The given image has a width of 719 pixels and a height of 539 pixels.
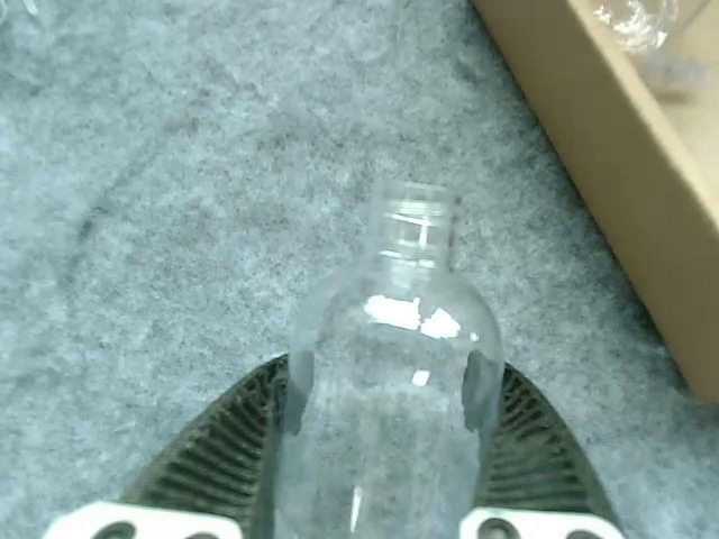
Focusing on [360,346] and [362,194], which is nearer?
[360,346]

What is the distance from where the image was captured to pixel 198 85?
0.164 m

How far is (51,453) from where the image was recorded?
13.4cm

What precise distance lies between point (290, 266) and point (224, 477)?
0.242 feet

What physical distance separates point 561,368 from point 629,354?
0.066 ft

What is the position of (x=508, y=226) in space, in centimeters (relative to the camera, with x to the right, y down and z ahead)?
(4.1, -1.3, 15.3)

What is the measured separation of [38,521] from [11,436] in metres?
0.023

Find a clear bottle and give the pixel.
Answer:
[410,292]

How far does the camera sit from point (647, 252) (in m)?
0.133

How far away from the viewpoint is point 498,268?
14.9 cm

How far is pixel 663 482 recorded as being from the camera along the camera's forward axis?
0.134 metres

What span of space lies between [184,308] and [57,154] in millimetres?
65

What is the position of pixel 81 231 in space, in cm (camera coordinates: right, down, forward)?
(-8.6, -1.1, 15.0)

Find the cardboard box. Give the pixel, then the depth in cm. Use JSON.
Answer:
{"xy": [607, 145], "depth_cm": 13.2}

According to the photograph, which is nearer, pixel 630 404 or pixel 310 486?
pixel 310 486

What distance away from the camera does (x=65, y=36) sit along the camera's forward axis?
16.8 cm

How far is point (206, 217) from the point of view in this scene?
0.152m

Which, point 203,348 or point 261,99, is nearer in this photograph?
point 203,348

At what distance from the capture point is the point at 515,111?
16.3 centimetres
